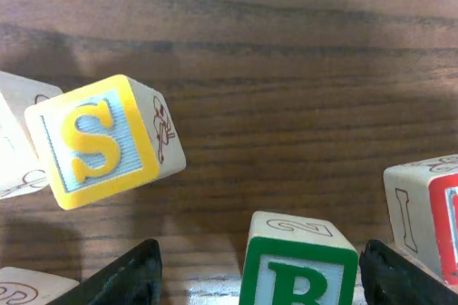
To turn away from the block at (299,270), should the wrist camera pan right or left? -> Left
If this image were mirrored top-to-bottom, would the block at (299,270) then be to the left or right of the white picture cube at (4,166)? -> Right
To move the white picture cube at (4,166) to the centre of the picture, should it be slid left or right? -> Right
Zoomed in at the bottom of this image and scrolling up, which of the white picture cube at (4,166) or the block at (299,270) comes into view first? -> The block
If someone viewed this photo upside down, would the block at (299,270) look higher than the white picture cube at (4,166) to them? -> Yes
